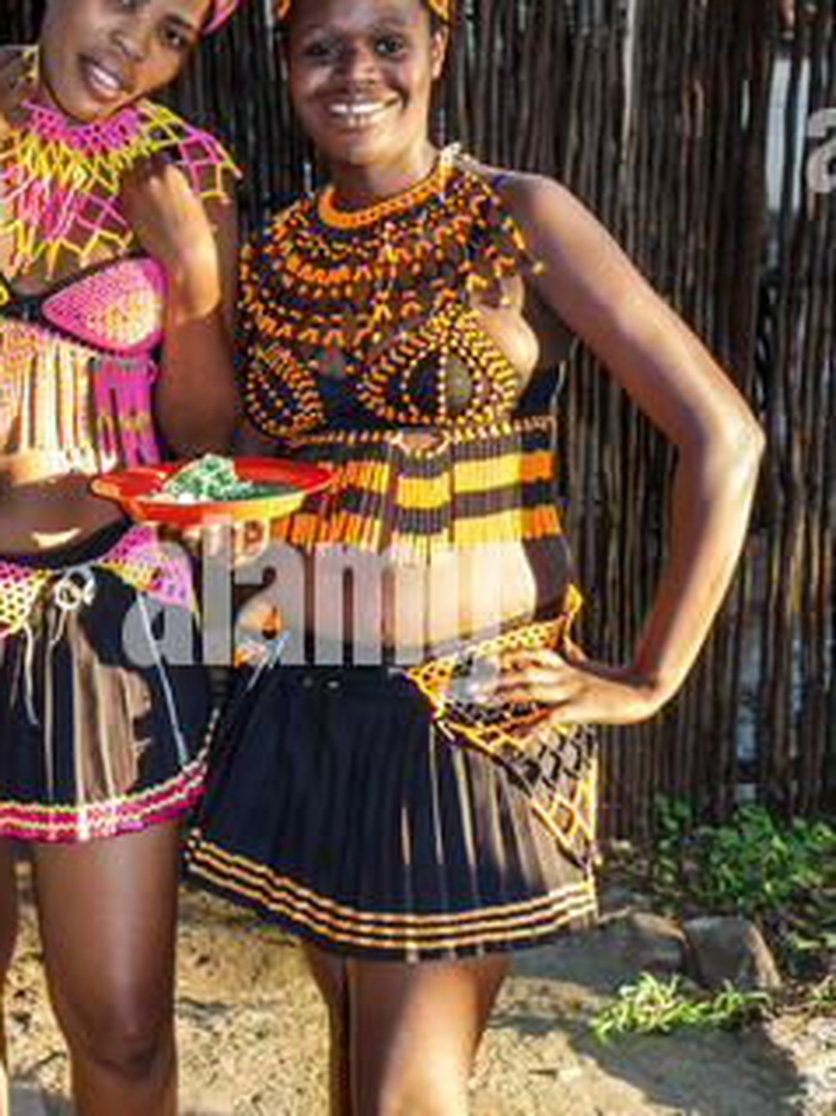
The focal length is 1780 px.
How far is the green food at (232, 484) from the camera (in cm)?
230.9
